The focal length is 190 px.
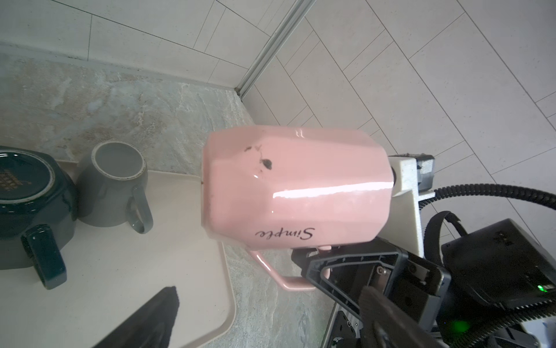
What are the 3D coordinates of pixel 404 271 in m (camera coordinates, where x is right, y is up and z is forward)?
(0.115, -0.068, 0.164)

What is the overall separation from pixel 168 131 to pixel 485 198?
2.576 ft

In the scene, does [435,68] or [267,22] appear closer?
[435,68]

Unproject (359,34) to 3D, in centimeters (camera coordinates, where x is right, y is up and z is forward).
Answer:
(25.3, 39.2, 54.0)

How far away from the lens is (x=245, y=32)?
0.571m

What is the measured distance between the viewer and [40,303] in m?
0.206

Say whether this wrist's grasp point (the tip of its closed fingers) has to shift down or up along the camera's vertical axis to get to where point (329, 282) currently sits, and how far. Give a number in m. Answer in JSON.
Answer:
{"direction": "down", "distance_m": 0.020}

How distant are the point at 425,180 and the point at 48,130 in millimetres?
482

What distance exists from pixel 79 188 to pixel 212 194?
0.228 metres

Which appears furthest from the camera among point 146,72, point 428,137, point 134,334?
point 428,137

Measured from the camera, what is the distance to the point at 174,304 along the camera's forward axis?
8.8 cm

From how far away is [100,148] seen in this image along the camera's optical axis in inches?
8.67

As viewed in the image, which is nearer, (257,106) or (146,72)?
(146,72)

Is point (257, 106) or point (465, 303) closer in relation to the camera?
point (465, 303)

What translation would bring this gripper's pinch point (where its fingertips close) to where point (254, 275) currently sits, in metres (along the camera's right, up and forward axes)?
(-0.028, -0.125, 0.312)

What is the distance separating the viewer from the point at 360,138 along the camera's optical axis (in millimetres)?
128

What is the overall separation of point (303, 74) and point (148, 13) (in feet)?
1.444

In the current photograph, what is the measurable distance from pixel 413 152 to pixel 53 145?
30.10 inches

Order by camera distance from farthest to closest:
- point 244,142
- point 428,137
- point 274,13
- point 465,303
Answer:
1. point 274,13
2. point 428,137
3. point 465,303
4. point 244,142

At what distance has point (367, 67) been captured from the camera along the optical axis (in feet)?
1.804

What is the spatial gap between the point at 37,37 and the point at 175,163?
11.34 inches

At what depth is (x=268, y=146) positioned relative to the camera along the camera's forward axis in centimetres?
10.4

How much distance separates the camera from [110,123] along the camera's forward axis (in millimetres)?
350

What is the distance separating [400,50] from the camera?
50.5 centimetres

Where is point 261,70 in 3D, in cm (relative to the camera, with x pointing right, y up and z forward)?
(-2.8, 39.0, 70.9)

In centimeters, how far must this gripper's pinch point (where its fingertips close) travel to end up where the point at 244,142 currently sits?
7.4

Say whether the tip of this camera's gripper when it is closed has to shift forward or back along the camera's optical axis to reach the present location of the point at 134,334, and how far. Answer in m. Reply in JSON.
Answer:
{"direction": "back", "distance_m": 0.030}
